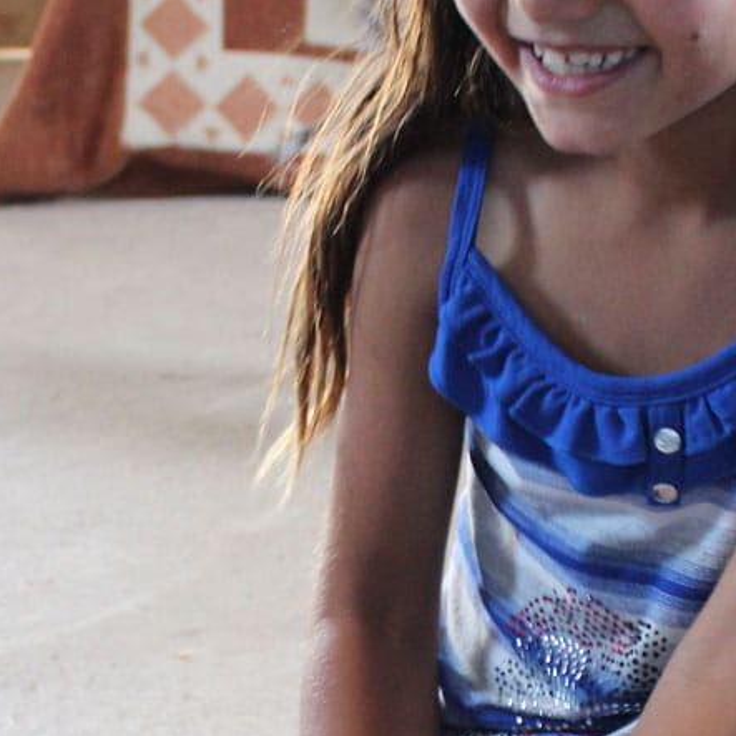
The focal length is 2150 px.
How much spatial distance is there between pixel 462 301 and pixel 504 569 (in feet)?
0.41

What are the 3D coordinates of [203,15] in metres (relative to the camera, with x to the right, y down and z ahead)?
(-0.19, -0.41, 2.56)

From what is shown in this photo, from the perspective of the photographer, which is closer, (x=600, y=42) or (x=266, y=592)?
(x=600, y=42)

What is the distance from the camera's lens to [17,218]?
2484mm

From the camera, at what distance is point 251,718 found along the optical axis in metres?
1.32

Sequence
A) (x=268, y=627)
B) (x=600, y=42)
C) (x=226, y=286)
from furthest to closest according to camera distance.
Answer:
(x=226, y=286)
(x=268, y=627)
(x=600, y=42)

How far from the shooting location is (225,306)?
215 cm

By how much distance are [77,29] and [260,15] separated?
215 millimetres

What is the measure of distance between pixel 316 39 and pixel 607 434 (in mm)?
1683

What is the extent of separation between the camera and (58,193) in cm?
255

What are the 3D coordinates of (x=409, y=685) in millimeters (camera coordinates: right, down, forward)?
(19, 145, 979)

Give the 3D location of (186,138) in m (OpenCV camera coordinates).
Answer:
(-0.21, -0.27, 2.55)

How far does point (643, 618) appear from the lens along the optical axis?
3.08 feet

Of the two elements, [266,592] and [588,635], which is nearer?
[588,635]

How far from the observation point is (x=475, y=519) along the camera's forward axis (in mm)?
1012

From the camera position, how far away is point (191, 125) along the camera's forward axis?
255 cm

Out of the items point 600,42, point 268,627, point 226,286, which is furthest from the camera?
point 226,286

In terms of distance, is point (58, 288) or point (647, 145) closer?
point (647, 145)

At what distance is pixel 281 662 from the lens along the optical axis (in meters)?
1.39

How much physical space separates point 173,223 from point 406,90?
146cm

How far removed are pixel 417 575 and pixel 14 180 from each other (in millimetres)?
1610

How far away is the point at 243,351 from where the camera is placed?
201 cm

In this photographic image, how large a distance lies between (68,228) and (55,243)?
62 millimetres
